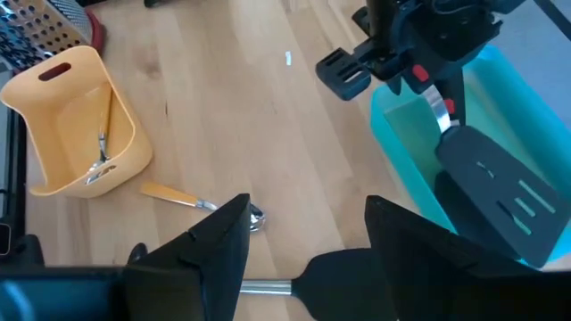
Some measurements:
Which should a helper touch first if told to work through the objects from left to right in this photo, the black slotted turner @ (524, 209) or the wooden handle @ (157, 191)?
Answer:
the wooden handle
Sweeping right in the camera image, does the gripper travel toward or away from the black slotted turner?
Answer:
toward
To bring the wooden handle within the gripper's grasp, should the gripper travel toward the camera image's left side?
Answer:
yes
